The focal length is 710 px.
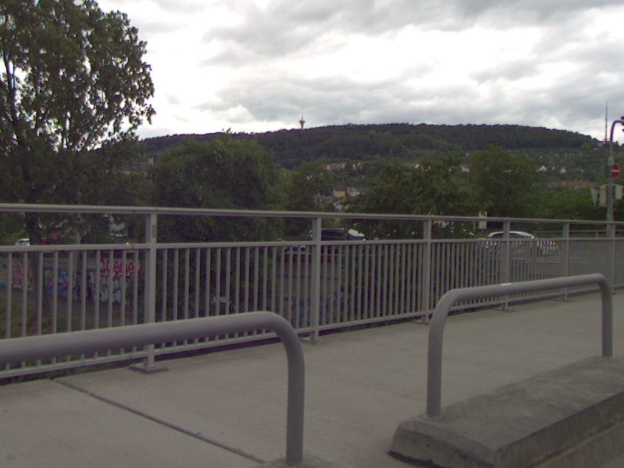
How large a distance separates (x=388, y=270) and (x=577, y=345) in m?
2.03

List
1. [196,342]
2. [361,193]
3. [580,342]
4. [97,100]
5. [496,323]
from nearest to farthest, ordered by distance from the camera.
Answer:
[580,342]
[496,323]
[361,193]
[196,342]
[97,100]

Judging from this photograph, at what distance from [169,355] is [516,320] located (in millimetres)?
26378

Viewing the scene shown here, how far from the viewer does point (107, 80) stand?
42.0 meters

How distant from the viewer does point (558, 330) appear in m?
9.19

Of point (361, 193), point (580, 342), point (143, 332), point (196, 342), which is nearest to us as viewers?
point (580, 342)

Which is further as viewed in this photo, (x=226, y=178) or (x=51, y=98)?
(x=51, y=98)

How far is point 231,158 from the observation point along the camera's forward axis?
34.9 metres

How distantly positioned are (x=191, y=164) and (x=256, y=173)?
11.0 feet

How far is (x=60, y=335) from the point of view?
4418 cm

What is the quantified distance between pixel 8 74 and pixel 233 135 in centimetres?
1846

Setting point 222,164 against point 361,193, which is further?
point 222,164

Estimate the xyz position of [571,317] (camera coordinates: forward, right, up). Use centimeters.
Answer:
(1037, 334, -107)

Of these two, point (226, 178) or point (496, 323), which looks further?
point (226, 178)

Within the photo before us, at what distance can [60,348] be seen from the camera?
139ft

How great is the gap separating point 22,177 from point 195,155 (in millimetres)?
13326

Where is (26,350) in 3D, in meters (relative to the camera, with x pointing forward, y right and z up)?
(36.80, -15.44, -6.16)

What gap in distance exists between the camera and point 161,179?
3508 centimetres

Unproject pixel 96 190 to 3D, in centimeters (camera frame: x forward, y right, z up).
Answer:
(4650, -1458, 281)

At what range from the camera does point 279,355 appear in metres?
37.6

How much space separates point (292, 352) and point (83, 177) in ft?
65.1

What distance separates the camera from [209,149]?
3545cm

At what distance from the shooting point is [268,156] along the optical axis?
3952 cm
